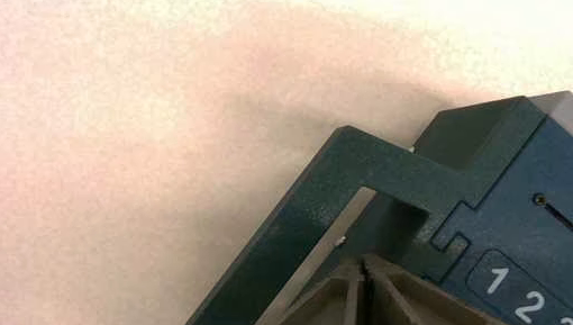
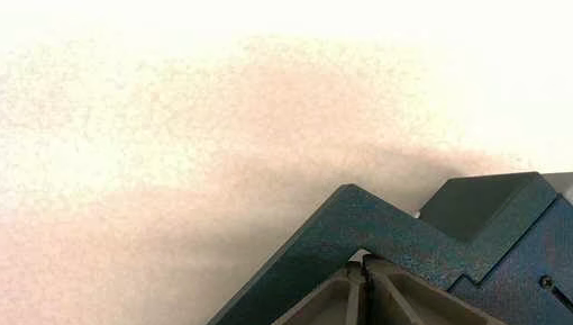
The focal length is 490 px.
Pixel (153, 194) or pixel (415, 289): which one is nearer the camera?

Pixel (415, 289).

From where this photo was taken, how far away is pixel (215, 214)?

21.5 centimetres.

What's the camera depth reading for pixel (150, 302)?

21.2 centimetres.

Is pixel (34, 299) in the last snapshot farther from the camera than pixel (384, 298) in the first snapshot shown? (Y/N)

Y.

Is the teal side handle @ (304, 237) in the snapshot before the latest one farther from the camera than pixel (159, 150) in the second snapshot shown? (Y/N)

N.

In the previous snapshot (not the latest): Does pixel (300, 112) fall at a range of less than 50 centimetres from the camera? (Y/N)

Y.

